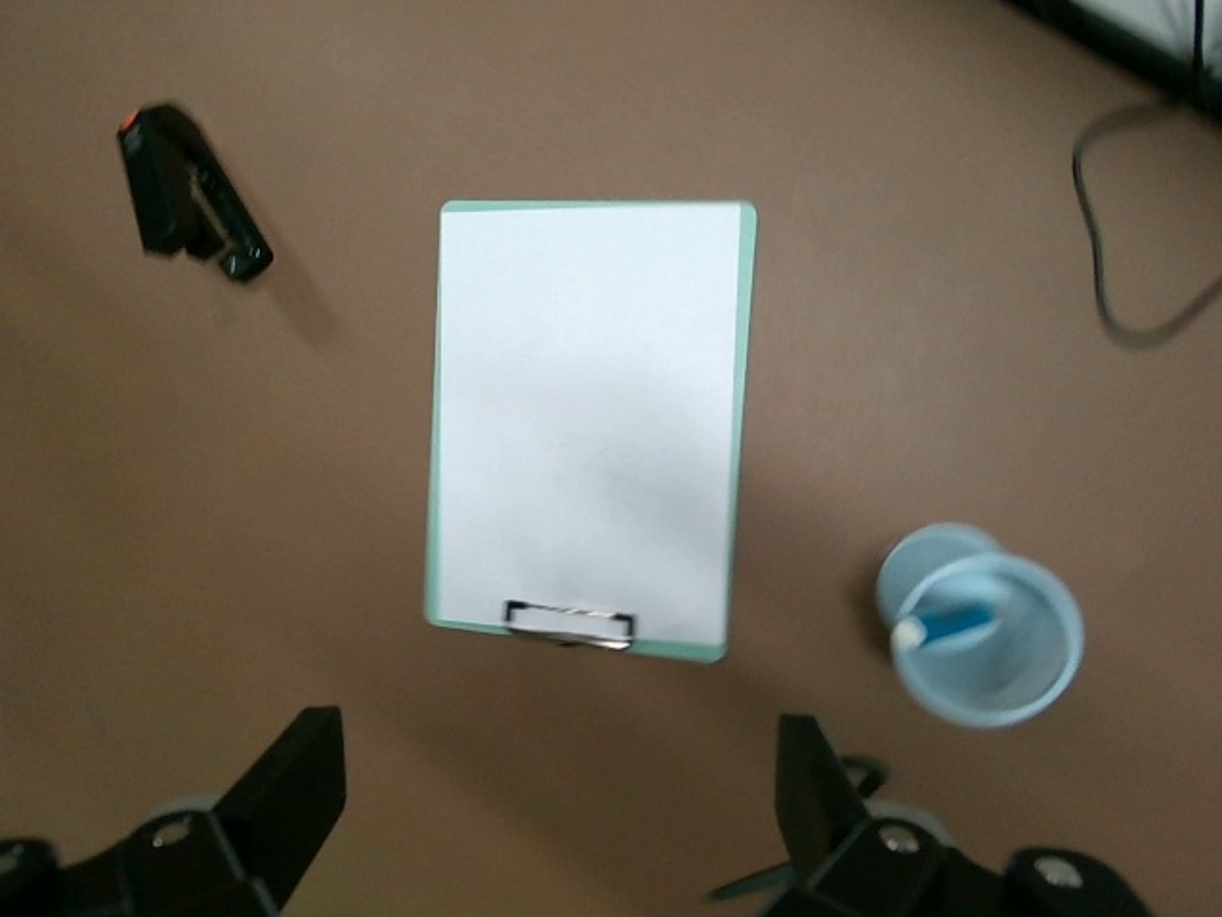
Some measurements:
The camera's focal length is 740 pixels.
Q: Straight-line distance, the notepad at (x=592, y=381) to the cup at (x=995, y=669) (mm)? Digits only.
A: 309
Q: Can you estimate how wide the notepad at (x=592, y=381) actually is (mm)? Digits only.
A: 220
